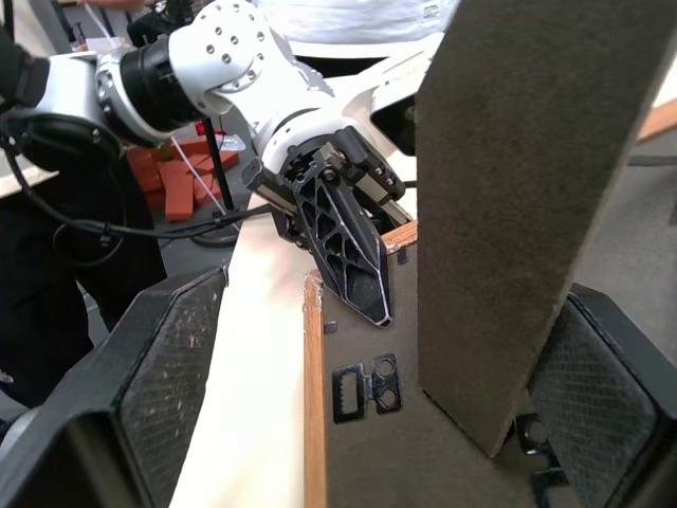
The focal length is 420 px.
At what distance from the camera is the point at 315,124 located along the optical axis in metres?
0.208

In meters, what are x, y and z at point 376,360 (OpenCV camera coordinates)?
(0.015, 0.036, 0.141)

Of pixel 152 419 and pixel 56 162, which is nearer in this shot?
pixel 152 419

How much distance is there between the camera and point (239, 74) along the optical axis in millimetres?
251

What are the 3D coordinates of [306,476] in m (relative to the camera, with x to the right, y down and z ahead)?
(-0.008, 0.066, 0.122)

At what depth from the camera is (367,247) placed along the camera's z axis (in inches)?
6.43

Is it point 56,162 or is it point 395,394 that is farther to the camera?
point 56,162

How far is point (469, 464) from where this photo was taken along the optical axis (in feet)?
0.357

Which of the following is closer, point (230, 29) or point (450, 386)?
point (450, 386)

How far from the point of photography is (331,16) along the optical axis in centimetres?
64.6

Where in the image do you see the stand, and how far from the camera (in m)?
(517, 212), 0.065 m

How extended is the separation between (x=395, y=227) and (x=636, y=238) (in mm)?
109

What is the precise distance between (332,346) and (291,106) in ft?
0.494

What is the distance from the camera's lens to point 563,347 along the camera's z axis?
0.238 ft

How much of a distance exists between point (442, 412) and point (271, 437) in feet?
0.379

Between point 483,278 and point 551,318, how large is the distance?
1.3 cm

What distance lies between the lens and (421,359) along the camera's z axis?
0.119 m

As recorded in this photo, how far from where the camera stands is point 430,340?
10.9 cm
